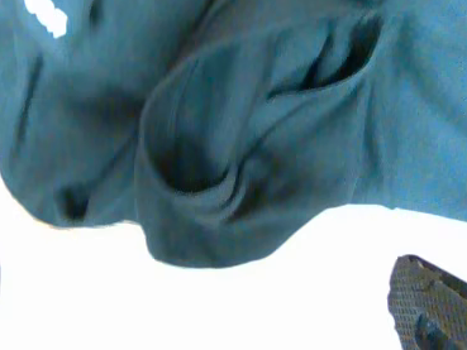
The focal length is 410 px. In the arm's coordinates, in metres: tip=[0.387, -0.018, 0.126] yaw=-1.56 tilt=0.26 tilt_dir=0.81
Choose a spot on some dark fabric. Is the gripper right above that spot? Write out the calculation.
Dark fabric: at (325, 53)
Spot straight below the gripper: (235, 137)
Error right in the picture ≈ 0.038 m
Error up in the picture ≈ 0.039 m
Picture right, in the arm's axes = (cos(yaw), sin(yaw)) = (cos(-1.56), sin(-1.56)) = (0.011, -1.000)
Picture up, in the arm's axes = (-sin(yaw), cos(yaw)) = (1.000, 0.011)
Move = error right × picture right + error up × picture up = 0.038 × (0.011, -1.000) + 0.039 × (1.000, 0.011) = (0.039, -0.038) m
Goal = tip + move = (0.387, -0.018) + (0.039, -0.038) = (0.426, -0.056) m
Distance to move = √(0.039² + (-0.038)²) = 0.054 m
Lined up (within 0.02 m)? 0.054 ≥ 0.02, so no
